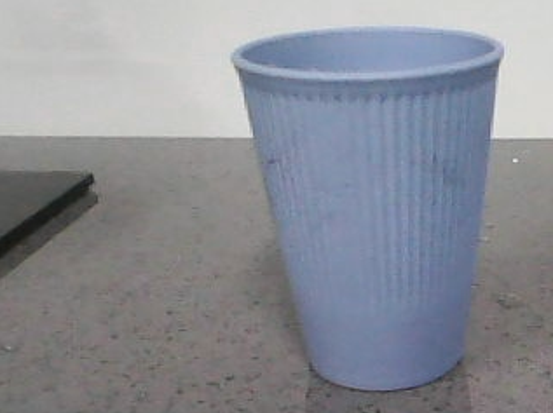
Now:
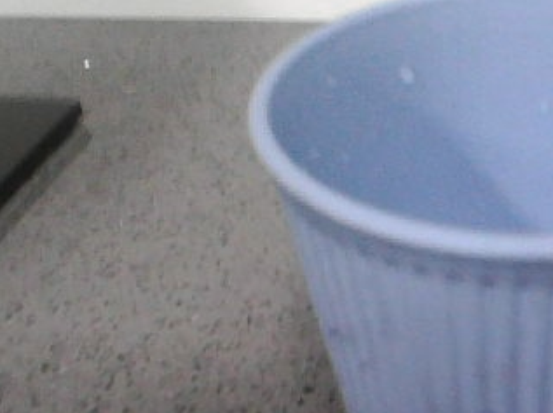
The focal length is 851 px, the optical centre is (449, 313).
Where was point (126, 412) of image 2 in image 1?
[134, 314]
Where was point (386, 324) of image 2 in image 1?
[295, 135]
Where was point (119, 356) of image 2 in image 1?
[127, 292]
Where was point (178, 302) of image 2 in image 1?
[167, 269]
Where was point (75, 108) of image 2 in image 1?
[89, 176]
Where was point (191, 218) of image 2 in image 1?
[174, 232]
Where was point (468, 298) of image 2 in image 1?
[330, 108]
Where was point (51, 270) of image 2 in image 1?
[77, 257]
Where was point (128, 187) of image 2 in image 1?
[128, 218]
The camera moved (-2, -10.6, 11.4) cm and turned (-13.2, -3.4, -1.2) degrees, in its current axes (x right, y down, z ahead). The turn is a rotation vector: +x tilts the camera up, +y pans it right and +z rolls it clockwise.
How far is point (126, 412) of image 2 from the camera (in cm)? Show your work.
In image 1: (134, 314)
Lens distortion: small
With the camera's turn undone = (134, 314) rotated by (13.2, 3.4, 1.2) degrees = (185, 110)
Disparity in y = 110 − 412 = -302 px
Pixels from centre = 110 − 313 = -203 px
Depth = (focal length × move down − pixels from centre × move ahead) / disparity = (851 × (-10.6) − (-203) × 11.4) / (-302) = (-9020.6 − (-2314.2)) / (-302) = -6706.4 / (-302) = 22.2 cm
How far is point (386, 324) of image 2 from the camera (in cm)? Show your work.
In image 1: (295, 135)
Lens distortion: small
With the camera's turn undone = (295, 135) rotated by (13.2, 3.4, 1.2) degrees = (343, -84)
Disparity in y = -84 − 324 = -408 px
Pixels from centre = -84 − 313 = -397 px
Depth = (focal length × move down − pixels from centre × move ahead) / disparity = (851 × (-10.6) − (-397) × 11.4) / (-408) = (-9020.6 − (-4525.8)) / (-408) = -4494.8 / (-408) = 11.0 cm
